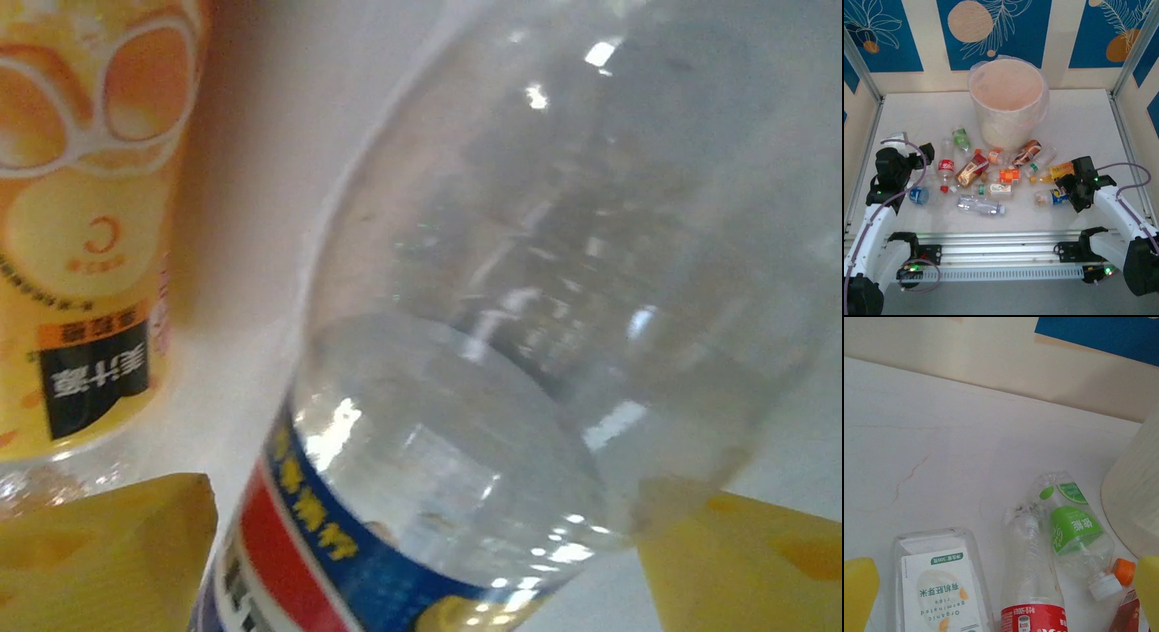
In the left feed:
Q: Give the depth of the orange-labelled bottle at (94, 222) relative to the camera.
A: 8.7 centimetres B: 23.9 centimetres C: 14.4 centimetres D: 39.6 centimetres
A: A
Q: Give the depth of the spot at (249, 65) relative to the camera.
A: 73.5 centimetres B: 20.3 centimetres C: 10.7 centimetres D: 38.6 centimetres
A: C
Q: Give the depth of the spot at (195, 290) relative to the camera.
A: 13.5 centimetres B: 25.7 centimetres C: 48.8 centimetres
A: A
Q: Give the depth of the spot at (718, 559) relative to the camera.
A: 12.4 centimetres B: 7.0 centimetres C: 21.9 centimetres
A: B
Q: Give the depth of the spot at (59, 427) relative to the camera.
A: 5.4 centimetres B: 10.2 centimetres
A: B
Q: Give the depth of the spot at (195, 149) relative to the camera.
A: 17.2 centimetres B: 11.8 centimetres C: 24.9 centimetres
A: B
